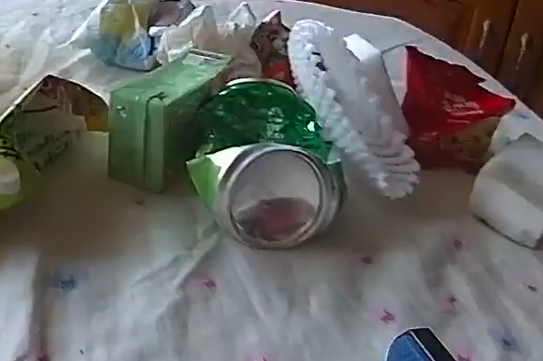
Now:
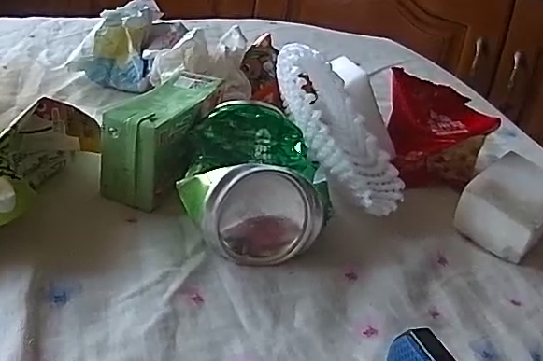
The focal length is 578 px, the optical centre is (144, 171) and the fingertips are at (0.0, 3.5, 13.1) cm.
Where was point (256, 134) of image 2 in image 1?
[268, 113]
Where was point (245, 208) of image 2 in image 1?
[258, 189]
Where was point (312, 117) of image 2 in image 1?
[326, 96]
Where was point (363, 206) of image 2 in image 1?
[377, 188]
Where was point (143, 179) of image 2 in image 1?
[152, 159]
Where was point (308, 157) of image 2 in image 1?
[322, 136]
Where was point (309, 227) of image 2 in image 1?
[324, 209]
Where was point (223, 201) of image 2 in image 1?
[236, 183]
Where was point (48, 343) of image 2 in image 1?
[55, 332]
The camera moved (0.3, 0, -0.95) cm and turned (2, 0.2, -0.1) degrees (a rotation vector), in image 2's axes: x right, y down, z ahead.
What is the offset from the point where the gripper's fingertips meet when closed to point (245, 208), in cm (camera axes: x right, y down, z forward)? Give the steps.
Match in image 1: (258, 189)
Lens distortion: small
Corrected for the turn = (258, 189) rotated by (-2, -0.2, 0.1) degrees = (256, 209)
Parallax in x = 256 − 245 = 11 px
Pixels from centre = 256 − 144 = 112 px
Depth = (focal length × move right − pixels from centre × move ahead) ÷ parallax = (578 × 0.3 − 112 × (-0.95)) ÷ 11 = (173.4 − (-106.4)) ÷ 11 = 279.8 ÷ 11 = 25.4 cm
Right of the camera = (x − centre x) × depth ÷ focal length = (245 − 144) × 25.4 ÷ 578 = 4.4 cm
Down from the camera = (y − centre y) × depth ÷ focal length = (208 − 171) × 25.4 ÷ 578 = 1.6 cm
Offset = (right, down, depth) − fingertips = (4.4, 1.6, 25.4) − (0.0, 3.5, 13.1) = (4.4, -1.9, 12.3) cm
If I closed now, would that point be between the fingertips? no
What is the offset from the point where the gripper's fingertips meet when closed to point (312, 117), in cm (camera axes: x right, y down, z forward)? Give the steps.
Match in image 1: (326, 96)
Lens distortion: too large to triangulate
Depth ≈ 27.5 cm
Right of the camera ≈ 8.3 cm
Down from the camera ≈ -2.7 cm
Offset = (right, down, depth) − fingertips = (8.3, -2.7, 27.5) − (0.0, 3.5, 13.1) = (8.3, -6.2, 14.4) cm
If I closed now, would that point be between the fingertips? no
